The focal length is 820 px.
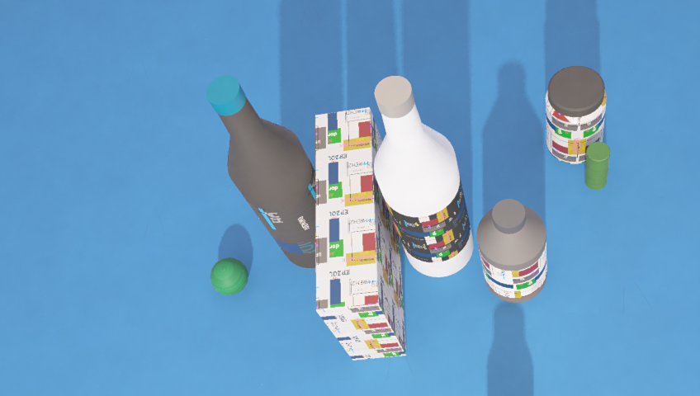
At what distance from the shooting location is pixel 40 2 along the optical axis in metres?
1.242

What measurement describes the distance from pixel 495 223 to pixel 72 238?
1.826ft

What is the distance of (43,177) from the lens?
108.0 centimetres

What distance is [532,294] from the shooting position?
851mm

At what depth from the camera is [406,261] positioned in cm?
91.0

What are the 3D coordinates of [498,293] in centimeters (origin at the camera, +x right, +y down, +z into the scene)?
(15.5, 10.0, 85.3)

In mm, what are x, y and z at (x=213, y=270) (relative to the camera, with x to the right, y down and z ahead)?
(-153, 81, 914)

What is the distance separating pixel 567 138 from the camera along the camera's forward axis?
2.854ft

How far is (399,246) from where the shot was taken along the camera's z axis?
0.920 meters

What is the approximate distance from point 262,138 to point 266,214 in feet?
0.337

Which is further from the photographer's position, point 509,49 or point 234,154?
point 509,49

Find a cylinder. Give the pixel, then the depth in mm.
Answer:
(597, 165), 851 mm

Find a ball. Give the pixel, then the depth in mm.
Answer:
[229, 276], 904 mm

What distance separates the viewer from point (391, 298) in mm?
809

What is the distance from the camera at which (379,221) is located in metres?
0.792

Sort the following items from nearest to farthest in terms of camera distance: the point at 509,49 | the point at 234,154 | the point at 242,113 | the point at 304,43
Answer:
the point at 242,113 < the point at 234,154 < the point at 509,49 < the point at 304,43

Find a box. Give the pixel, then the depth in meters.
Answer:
(356, 240), 0.759 meters

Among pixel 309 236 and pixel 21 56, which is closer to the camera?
pixel 309 236

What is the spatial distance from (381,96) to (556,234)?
331 millimetres

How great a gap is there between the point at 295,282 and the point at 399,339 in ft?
0.525

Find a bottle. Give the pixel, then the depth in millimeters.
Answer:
[513,251], 765 millimeters
